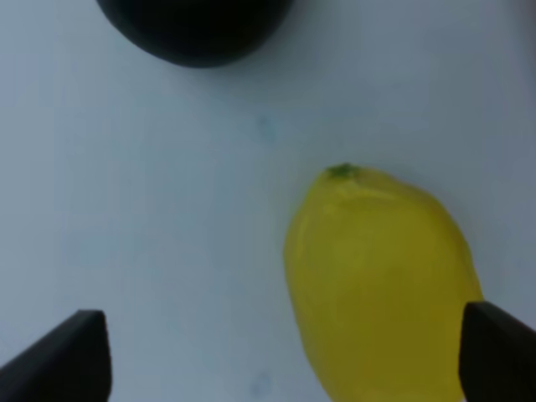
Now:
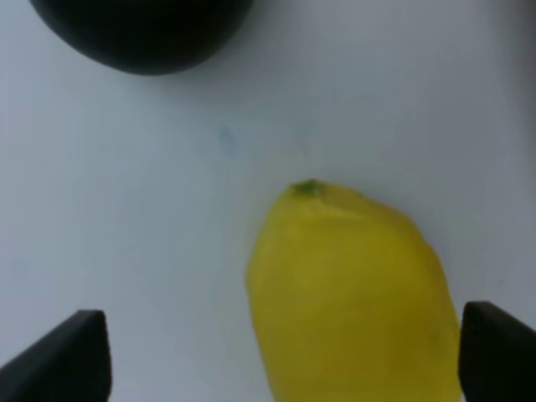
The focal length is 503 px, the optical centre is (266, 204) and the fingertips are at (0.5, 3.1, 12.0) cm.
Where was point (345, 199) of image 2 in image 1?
[377, 181]
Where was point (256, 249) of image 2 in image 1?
[292, 230]
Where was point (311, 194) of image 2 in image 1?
[346, 176]
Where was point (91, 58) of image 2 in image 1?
[147, 51]
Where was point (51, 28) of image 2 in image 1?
[114, 24]
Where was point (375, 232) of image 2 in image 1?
[405, 210]
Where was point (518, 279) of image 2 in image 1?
out of view
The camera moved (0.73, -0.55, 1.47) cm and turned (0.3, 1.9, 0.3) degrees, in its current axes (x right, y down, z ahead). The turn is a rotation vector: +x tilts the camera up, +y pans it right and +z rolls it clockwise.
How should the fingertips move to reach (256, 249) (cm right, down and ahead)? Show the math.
Match in image 1: (292, 230)
Lens distortion: small
Without the rotation = (292, 230) rotated by (-0.3, -1.9, -0.3) degrees = (275, 233)
Shift in x = 275 - 256 = 19 px
Pixels from centre = 275 - 266 = 9 px
Depth = (focal length * move right - pixels from centre * move ahead) / shift = (503 * 0.73 - 9 * 1.47) / 19 = (367.19 - 13.23) / 19 = 353.96 / 19 = 18.6 cm
Right of the camera = (x - centre x) * depth / focal length = (256 - 266) * 18.6 / 503 = -0.4 cm
Down from the camera = (y - centre y) * depth / focal length = (249 - 204) * 18.6 / 503 = 1.7 cm
From the fingertips = (right, down, depth) - fingertips = (-0.4, 1.7, 18.6) - (0.5, 3.1, 12.0) = (-0.9, -1.4, 6.6) cm
Between the fingers? no
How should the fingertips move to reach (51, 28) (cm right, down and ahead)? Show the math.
Match in image 1: (114, 24)
Lens distortion: small
Without the rotation = (114, 24) rotated by (-0.3, -1.9, -0.3) degrees = (95, 26)
Shift in x = 95 - 51 = 44 px
Pixels from centre = 95 - 266 = -171 px
Depth = (focal length * move right - pixels from centre * move ahead) / shift = (503 * 0.73 - (-171) * 1.47) / 44 = (367.19 - (-251.37)) / 44 = 618.56 / 44 = 14.1 cm
Right of the camera = (x - centre x) * depth / focal length = (51 - 266) * 14.1 / 503 = -6.0 cm
Down from the camera = (y - centre y) * depth / focal length = (28 - 204) * 14.1 / 503 = -4.9 cm
From the fingertips = (right, down, depth) - fingertips = (-6.0, -4.9, 14.1) - (0.5, 3.1, 12.0) = (-6.5, -8.0, 2.1) cm
Between the fingers? no
